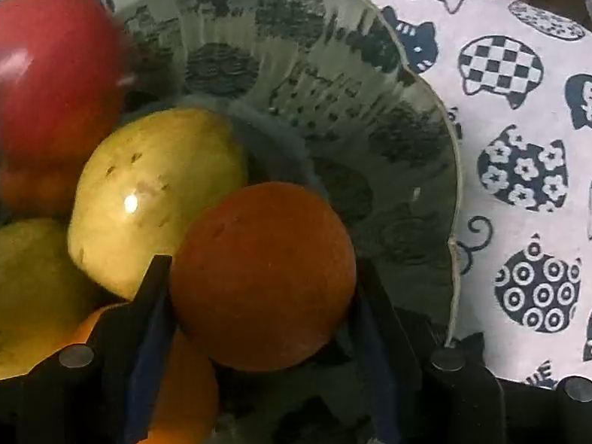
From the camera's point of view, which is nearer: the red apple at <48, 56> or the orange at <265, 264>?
orange
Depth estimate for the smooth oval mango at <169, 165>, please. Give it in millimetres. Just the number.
152
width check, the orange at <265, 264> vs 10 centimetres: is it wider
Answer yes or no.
No.
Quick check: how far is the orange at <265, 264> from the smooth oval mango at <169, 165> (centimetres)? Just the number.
6.7
